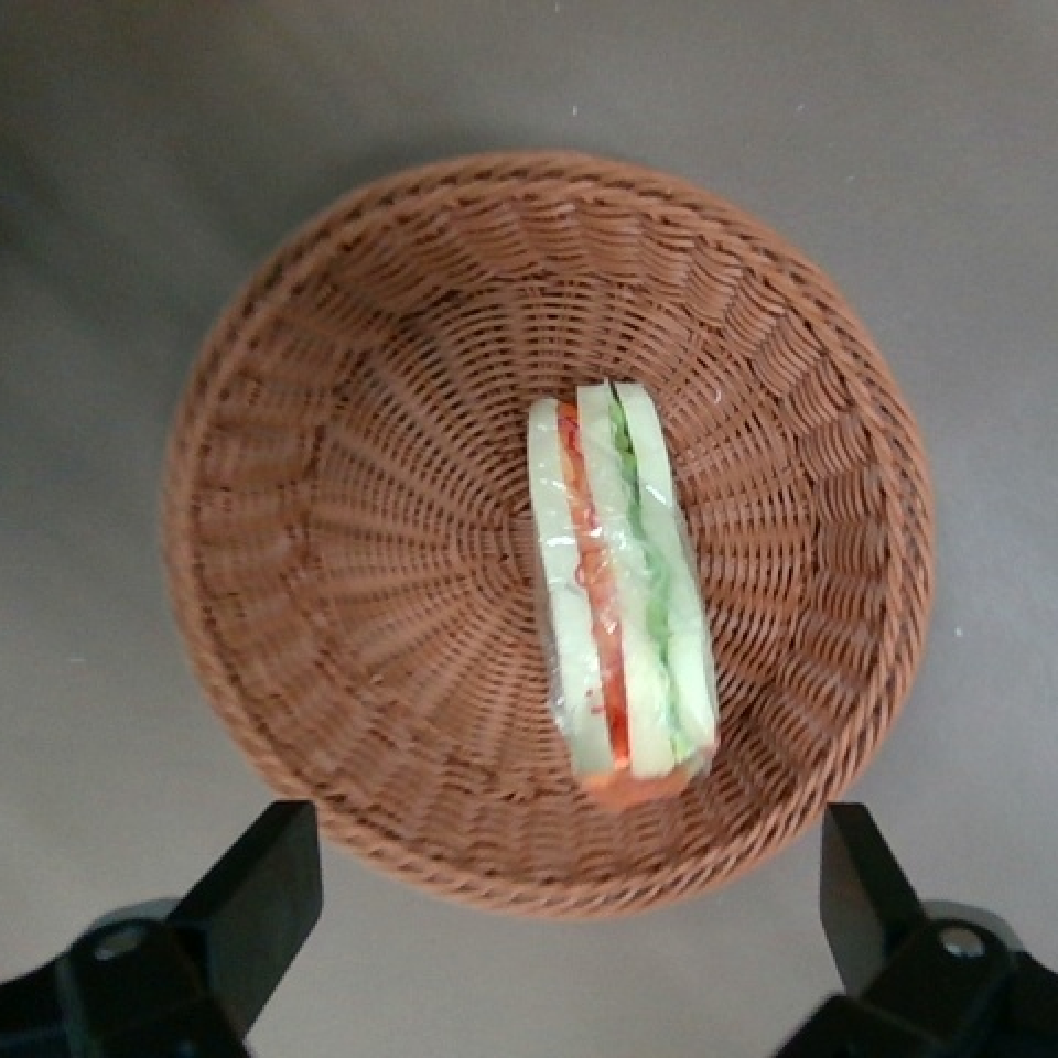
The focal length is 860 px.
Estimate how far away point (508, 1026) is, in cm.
42.5
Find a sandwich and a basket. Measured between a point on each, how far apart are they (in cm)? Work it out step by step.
Sandwich: pixel (624, 591), depth ≈ 27.4 cm
Basket: pixel (351, 441), depth ≈ 35.8 cm
Gap across the image ≈ 13.0 cm
Depth gap = 35.8 - 27.4 = 8.4 cm
Straight-line distance = √(gap across the image² + depth gap²) = √(13.0² + 8.4²) = 15.5 cm
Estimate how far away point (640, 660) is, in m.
0.263
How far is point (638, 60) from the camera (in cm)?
33.0
